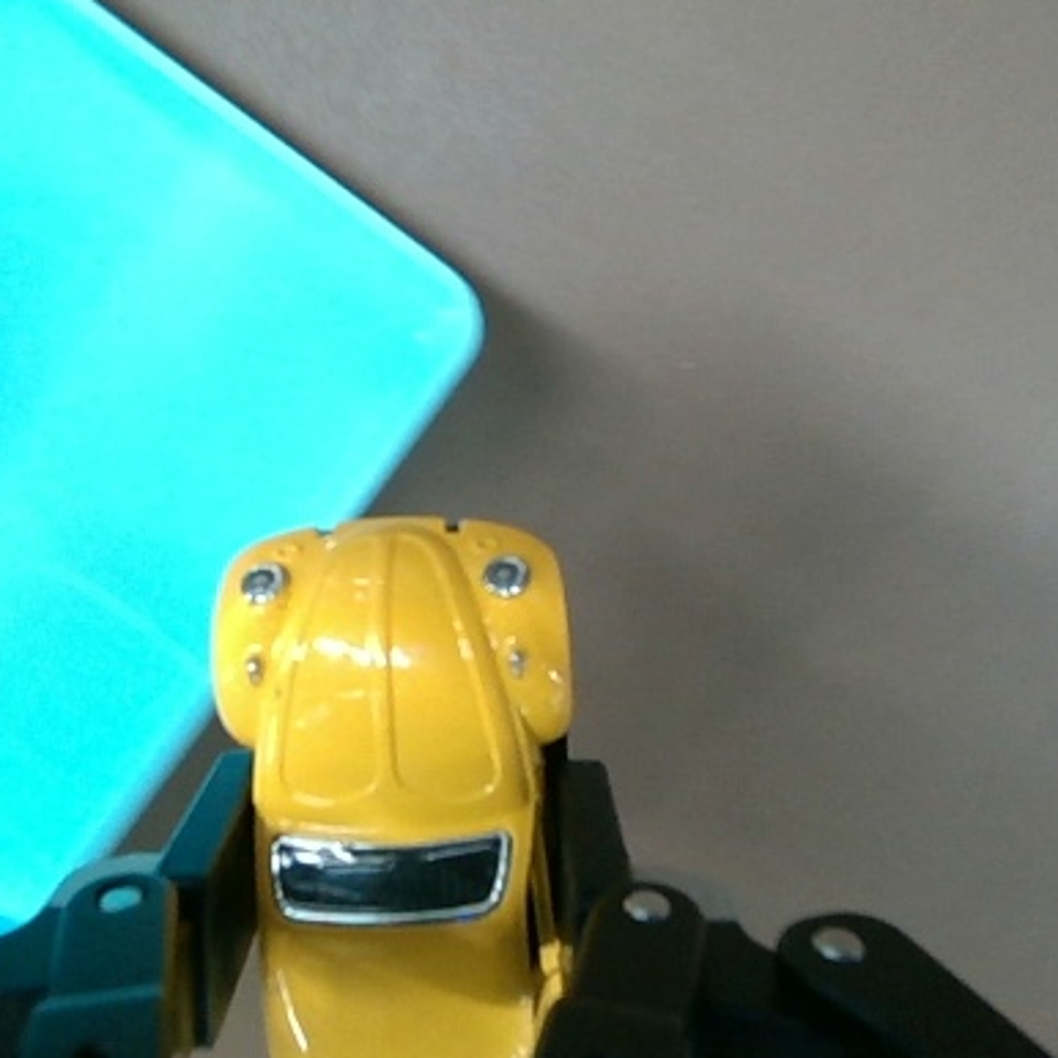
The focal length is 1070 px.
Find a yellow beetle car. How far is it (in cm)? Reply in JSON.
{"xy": [393, 667], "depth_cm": 13.1}
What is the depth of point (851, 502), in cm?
34.8
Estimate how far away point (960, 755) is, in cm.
36.1
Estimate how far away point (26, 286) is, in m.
0.360
